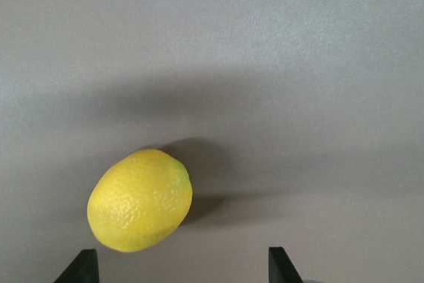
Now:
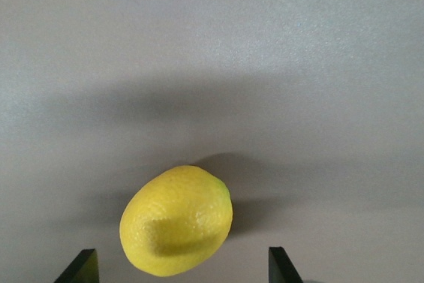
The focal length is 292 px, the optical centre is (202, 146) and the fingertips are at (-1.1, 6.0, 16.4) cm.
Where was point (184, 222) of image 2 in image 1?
[143, 199]
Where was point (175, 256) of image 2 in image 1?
[136, 231]
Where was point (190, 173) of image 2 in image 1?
[150, 155]
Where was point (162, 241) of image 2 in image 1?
[123, 217]
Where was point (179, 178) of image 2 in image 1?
[140, 159]
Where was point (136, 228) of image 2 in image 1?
[100, 206]
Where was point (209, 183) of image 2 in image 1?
[168, 164]
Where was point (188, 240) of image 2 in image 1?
[147, 216]
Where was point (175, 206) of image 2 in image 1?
[135, 185]
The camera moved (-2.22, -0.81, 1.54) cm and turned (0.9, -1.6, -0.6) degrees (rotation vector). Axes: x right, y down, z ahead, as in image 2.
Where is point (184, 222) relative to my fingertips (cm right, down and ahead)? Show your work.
Same point in image 1: (143, 199)
Lens distortion: small
Without the rotation = (143, 199) rotated by (-0.9, 1.6, 0.6) degrees = (151, 203)
Shift in x = 151 − 184 = -33 px
Pixels from centre = 151 − 202 = -51 px
Depth = (focal length × move right − pixels from centre × move ahead) ÷ shift = (292 × (-2.22) − (-51) × 1.54) ÷ (-33) = (-648.24 − (-78.54)) ÷ (-33) = -569.7 ÷ (-33) = 17.3 cm
Right of the camera = (x − centre x) × depth ÷ focal length = (184 − 202) × 17.3 ÷ 292 = -1.1 cm
Down from the camera = (y − centre y) × depth ÷ focal length = (222 − 146) × 17.3 ÷ 292 = 4.5 cm
Offset = (right, down, depth) − fingertips = (-1.1, 4.5, 17.3) − (-1.1, 6.0, 16.4) = (0.0, -1.5, 0.9) cm
Between the fingers? maybe
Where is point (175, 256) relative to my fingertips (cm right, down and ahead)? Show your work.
Same point in image 1: (136, 231)
Lens distortion: small
Without the rotation = (136, 231) rotated by (-0.9, 1.6, 0.6) degrees = (143, 235)
Shift in x = 143 − 175 = -32 px
Pixels from centre = 143 − 202 = -59 px
Depth = (focal length × move right − pixels from centre × move ahead) ÷ shift = (292 × (-2.22) − (-59) × 1.54) ÷ (-32) = (-648.24 − (-90.86)) ÷ (-32) = -557.38 ÷ (-32) = 17.4 cm
Right of the camera = (x − centre x) × depth ÷ focal length = (175 − 202) × 17.4 ÷ 292 = -1.6 cm
Down from the camera = (y − centre y) × depth ÷ focal length = (256 − 146) × 17.4 ÷ 292 = 6.6 cm
Offset = (right, down, depth) − fingertips = (-1.6, 6.6, 17.4) − (-1.1, 6.0, 16.4) = (-0.5, 0.6, 1.0) cm
Between the fingers? maybe
